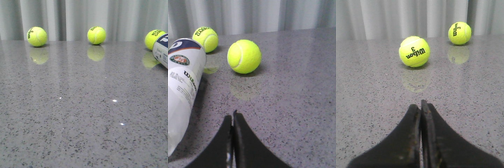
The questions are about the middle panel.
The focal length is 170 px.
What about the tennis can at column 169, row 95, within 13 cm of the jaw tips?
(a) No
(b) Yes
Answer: b
